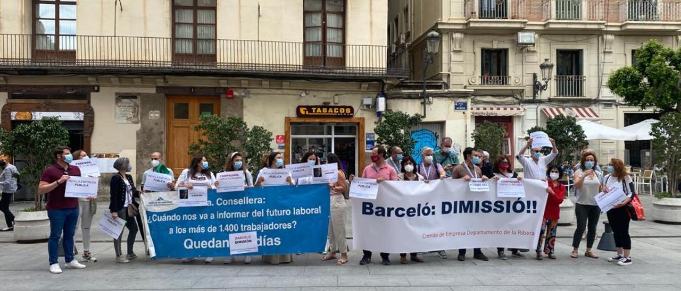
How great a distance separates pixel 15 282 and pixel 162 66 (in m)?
11.2

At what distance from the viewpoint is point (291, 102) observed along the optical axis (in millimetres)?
19000

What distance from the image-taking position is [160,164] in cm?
1012

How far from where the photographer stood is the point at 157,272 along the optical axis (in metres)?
7.96

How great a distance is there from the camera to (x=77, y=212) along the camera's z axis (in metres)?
8.26

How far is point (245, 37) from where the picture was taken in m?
18.5

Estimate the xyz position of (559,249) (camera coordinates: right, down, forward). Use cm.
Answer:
(388, 185, 980)

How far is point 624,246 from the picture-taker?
8414 millimetres

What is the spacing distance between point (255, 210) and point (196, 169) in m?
1.14

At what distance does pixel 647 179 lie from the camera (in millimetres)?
21344

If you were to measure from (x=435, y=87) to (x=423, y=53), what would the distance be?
9.66 feet

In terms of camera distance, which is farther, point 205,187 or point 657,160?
point 657,160

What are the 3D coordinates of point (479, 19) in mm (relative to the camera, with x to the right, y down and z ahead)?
(5701, -5198, 22750)

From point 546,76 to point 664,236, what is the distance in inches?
492

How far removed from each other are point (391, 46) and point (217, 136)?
1003 cm

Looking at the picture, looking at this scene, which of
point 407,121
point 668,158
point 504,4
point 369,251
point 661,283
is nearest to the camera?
point 661,283

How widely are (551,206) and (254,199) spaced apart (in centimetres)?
471

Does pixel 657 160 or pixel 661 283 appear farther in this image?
pixel 657 160

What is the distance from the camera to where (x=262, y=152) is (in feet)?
51.2

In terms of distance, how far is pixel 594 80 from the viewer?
23844 millimetres

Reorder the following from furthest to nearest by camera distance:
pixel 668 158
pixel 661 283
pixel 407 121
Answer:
1. pixel 407 121
2. pixel 668 158
3. pixel 661 283

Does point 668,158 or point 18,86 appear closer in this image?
point 668,158

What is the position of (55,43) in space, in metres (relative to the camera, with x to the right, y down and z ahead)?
(-9.22, -3.32, 17.91)
